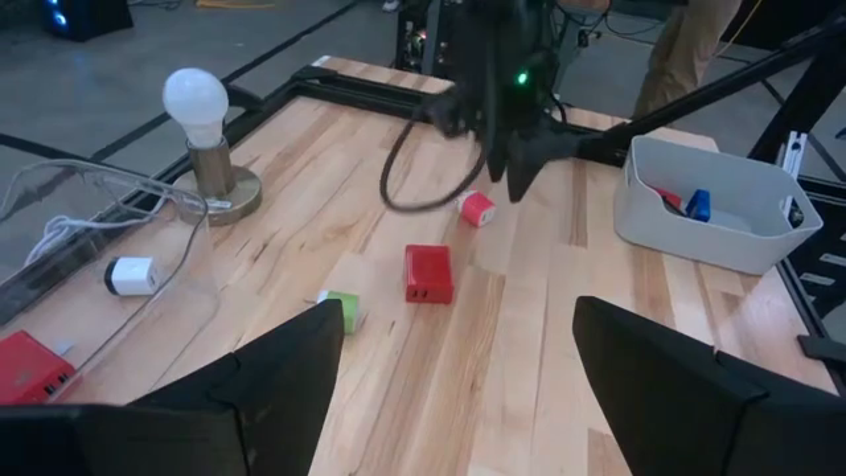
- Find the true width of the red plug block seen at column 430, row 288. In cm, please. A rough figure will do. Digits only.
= 4
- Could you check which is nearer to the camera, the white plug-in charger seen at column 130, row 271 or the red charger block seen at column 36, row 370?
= red charger block
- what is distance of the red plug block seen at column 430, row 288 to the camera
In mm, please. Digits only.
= 422
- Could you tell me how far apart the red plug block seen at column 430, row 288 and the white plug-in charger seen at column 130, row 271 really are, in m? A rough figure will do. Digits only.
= 0.27
